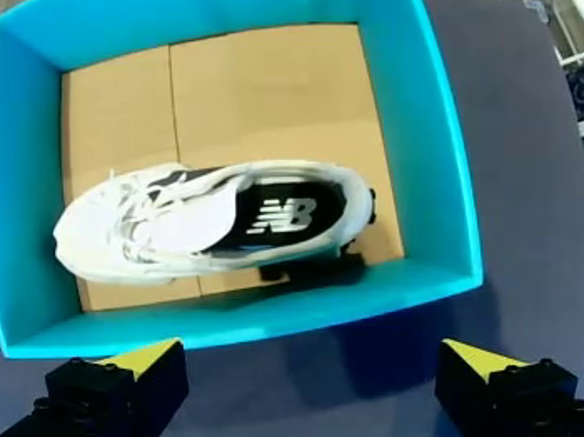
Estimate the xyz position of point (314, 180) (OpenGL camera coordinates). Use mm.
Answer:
(18, 31, -286)

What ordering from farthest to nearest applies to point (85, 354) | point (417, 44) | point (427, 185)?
point (427, 185) > point (417, 44) > point (85, 354)

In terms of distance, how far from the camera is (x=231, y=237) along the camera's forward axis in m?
0.289

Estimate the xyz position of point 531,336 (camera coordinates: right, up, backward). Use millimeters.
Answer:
(308, -154, -360)

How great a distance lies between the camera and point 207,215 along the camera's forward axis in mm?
228

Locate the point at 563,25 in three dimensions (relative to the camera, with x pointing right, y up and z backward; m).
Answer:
(1.352, 0.987, -1.176)

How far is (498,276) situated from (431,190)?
185 millimetres

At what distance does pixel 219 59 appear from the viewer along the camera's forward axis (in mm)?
343

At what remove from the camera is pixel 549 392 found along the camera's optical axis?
61 millimetres

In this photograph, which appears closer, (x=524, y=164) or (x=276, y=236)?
(x=276, y=236)

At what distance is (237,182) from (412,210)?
16.4 centimetres

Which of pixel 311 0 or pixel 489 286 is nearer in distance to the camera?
pixel 311 0

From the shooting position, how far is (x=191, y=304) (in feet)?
1.007

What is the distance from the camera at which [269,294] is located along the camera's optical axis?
0.986 feet

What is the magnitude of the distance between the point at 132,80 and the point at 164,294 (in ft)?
0.761

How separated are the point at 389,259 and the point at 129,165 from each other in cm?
28.8

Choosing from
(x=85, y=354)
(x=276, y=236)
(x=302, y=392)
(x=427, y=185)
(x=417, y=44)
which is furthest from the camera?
(x=302, y=392)

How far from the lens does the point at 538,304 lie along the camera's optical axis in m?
0.361

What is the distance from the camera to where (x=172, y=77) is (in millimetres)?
341

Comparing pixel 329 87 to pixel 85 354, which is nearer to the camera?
pixel 85 354

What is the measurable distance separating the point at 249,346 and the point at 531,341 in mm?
355

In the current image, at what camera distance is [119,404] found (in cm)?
6.8
